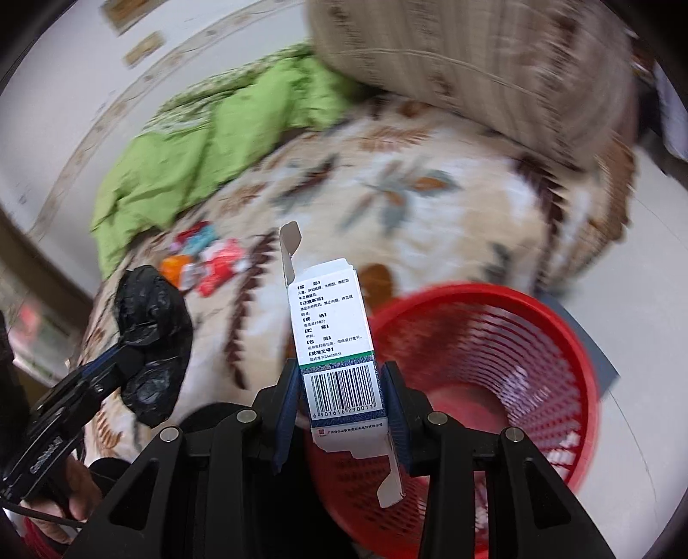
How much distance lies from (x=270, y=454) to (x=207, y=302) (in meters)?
0.325

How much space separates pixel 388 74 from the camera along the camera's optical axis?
0.430 m

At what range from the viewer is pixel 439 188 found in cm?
27.7

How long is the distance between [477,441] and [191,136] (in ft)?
2.945

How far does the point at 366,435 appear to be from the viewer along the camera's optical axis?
100 millimetres

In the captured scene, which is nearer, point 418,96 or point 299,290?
point 299,290

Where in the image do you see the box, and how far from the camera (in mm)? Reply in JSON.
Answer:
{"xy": [333, 327], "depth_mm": 112}

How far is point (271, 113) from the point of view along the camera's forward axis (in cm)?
58.8

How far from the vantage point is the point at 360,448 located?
0.330 feet

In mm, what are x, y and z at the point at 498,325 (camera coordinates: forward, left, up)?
(191, -133, -24)

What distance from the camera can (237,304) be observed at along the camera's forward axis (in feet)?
1.002

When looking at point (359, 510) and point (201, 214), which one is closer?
point (359, 510)

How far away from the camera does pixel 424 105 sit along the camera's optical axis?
18.60 inches

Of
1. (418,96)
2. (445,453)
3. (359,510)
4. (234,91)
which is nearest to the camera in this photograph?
(445,453)

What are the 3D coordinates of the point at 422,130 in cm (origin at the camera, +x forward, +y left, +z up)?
(39.4, -15.0, 30.2)

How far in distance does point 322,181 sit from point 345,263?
0.336m

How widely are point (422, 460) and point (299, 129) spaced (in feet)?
2.753

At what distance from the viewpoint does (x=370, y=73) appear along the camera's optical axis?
0.478 m

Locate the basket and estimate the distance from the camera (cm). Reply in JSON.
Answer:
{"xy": [508, 344], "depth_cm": 19.3}
